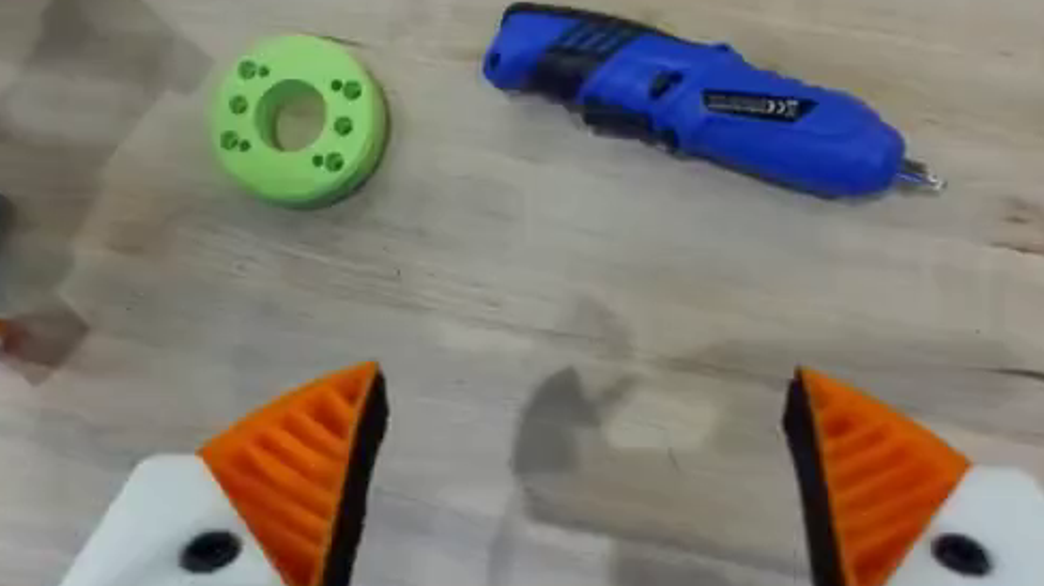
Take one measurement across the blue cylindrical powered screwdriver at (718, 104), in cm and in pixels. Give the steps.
Actual size ≈ 5.0 cm
Edge pixels: (703, 157), (734, 52)
Apparent size = sqrt((734 - 703)^2 + (157 - 52)^2) = 109 px
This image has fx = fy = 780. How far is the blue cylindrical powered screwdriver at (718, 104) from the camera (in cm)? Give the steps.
Depth = focal length * actual size / apparent size = 780 * 5.0 / 109 = 35.8 cm
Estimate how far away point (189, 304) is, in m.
0.42
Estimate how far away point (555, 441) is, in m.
0.40
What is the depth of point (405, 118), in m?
0.42
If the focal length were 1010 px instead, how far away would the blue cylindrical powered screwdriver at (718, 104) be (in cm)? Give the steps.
Depth = focal length * actual size / apparent size = 1010 * 5.0 / 109 = 46.3 cm
